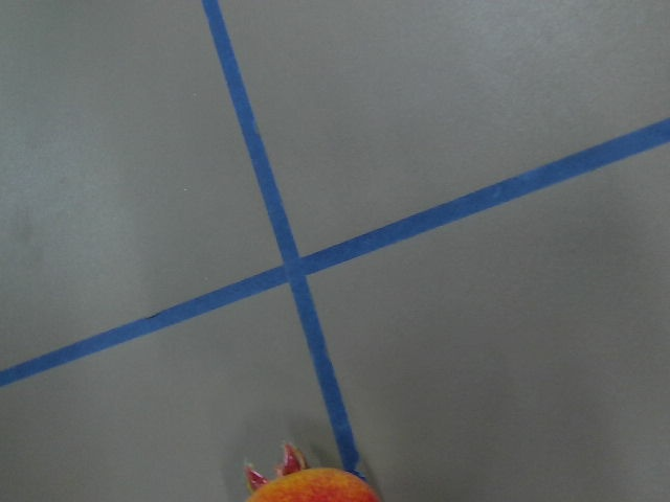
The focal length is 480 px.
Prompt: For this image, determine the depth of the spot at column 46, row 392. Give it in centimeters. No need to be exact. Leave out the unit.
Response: 31

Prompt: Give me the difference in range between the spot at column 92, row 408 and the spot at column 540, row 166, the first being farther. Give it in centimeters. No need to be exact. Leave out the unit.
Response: 7

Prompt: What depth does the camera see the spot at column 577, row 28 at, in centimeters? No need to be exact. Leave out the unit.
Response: 23

